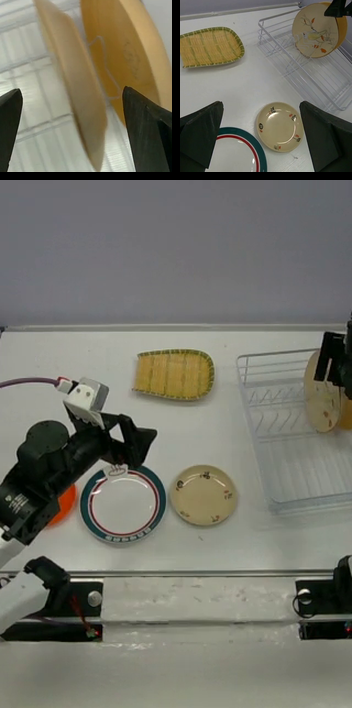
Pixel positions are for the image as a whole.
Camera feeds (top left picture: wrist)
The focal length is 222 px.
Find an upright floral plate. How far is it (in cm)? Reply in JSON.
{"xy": [67, 74], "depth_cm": 15.1}
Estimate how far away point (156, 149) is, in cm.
8.5
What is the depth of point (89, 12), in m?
0.29
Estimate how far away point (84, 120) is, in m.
0.16
